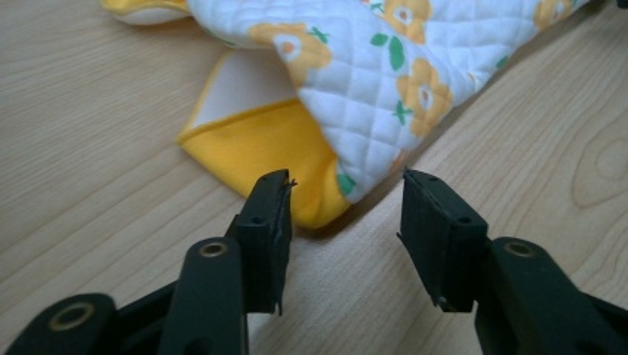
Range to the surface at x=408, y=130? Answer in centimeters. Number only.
11.3
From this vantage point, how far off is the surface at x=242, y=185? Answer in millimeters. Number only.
122
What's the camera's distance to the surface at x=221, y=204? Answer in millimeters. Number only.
124
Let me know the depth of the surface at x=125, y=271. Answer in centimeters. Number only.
11.2
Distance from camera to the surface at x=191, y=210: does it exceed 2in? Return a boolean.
true
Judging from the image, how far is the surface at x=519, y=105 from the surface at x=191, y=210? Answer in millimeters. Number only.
149
